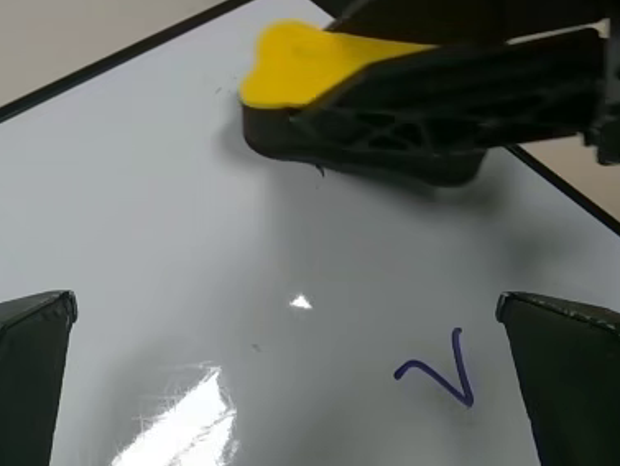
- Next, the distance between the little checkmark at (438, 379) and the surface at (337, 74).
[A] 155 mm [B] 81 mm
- [B]
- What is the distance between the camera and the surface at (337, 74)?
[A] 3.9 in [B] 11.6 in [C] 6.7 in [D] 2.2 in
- [C]
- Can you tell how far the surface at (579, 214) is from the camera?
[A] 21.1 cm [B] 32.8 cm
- [A]
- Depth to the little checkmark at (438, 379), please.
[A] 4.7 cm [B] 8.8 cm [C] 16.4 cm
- [C]
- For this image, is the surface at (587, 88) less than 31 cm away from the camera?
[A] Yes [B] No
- [A]
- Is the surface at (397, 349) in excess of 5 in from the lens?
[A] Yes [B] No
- [A]
